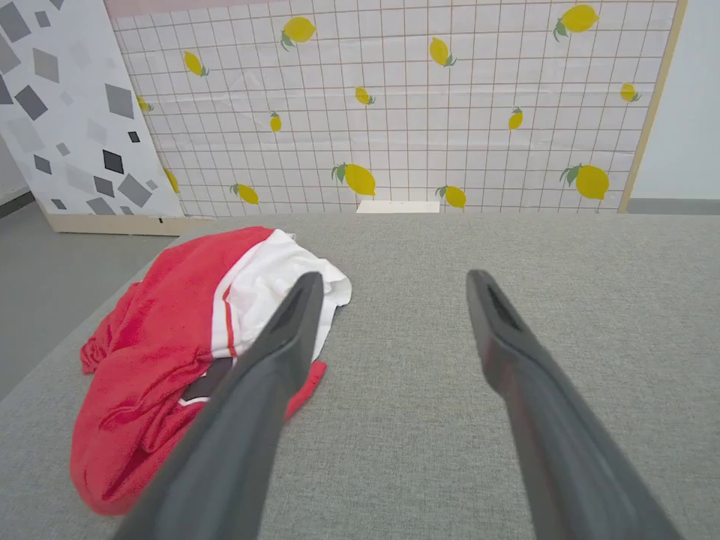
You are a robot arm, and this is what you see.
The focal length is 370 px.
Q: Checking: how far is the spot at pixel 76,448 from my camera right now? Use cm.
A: The spot at pixel 76,448 sits about 20.4 cm away.
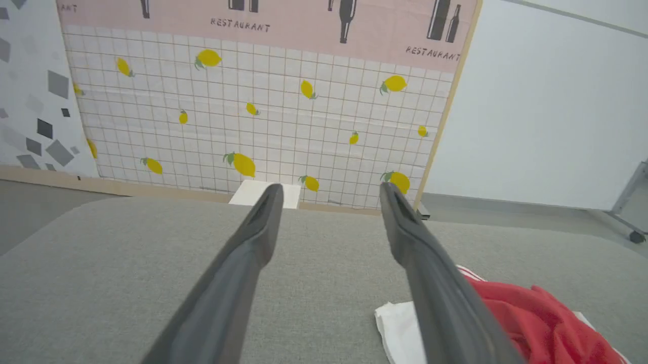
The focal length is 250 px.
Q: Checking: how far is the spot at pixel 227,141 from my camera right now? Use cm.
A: The spot at pixel 227,141 sits about 87.6 cm away.
